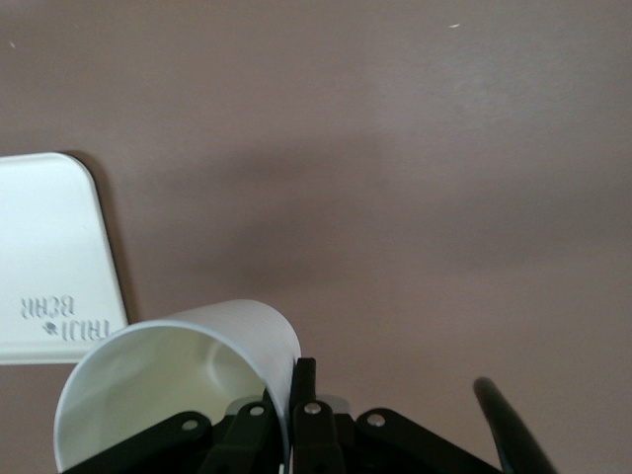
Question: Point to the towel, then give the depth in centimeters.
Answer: not in the image

Question: Measure the point at (349,447) to the point at (496,328), straight line. Answer in centimeters.
Answer: 29.9

Question: Find the cup. Give the pixel, then the depth in centimeters.
Answer: (167,380), 17.5cm

